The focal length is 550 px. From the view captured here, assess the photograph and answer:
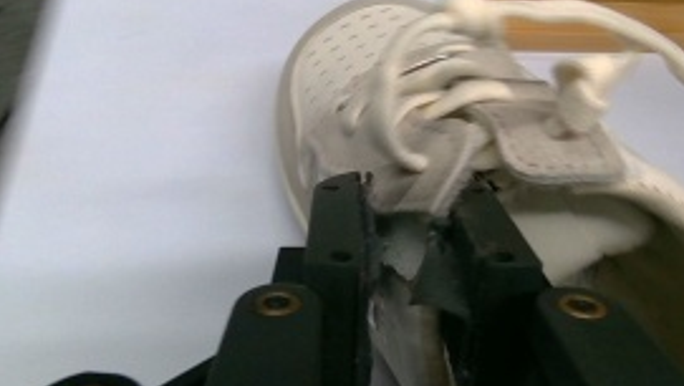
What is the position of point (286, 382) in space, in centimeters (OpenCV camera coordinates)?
(-0.6, 2.0, 5.8)

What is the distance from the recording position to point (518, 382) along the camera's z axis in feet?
0.26

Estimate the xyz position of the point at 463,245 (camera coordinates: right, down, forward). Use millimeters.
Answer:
(19, 8, 86)

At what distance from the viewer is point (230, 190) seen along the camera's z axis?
6.80 inches

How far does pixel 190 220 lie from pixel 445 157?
93 mm

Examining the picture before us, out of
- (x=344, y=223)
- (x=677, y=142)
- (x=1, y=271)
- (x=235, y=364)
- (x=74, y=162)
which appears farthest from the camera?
(x=677, y=142)

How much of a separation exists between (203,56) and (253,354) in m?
0.16

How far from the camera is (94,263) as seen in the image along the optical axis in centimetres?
15.6

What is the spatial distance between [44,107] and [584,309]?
178mm

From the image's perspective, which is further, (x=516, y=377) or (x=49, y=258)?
(x=49, y=258)

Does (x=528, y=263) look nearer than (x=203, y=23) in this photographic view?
Yes

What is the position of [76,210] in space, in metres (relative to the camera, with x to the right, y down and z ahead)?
(-0.079, 0.005, 0.164)

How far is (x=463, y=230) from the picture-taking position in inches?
3.39

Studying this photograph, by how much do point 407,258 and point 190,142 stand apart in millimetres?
109

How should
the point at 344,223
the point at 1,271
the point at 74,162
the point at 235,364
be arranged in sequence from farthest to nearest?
the point at 74,162 → the point at 1,271 → the point at 344,223 → the point at 235,364

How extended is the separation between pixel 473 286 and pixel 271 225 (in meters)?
0.10

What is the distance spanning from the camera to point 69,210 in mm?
164

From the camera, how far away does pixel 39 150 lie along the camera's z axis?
0.573 feet

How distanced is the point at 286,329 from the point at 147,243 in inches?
4.20

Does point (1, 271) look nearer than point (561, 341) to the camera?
No

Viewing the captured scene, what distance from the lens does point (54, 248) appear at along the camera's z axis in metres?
0.16

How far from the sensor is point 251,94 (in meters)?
0.19

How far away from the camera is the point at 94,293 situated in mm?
152
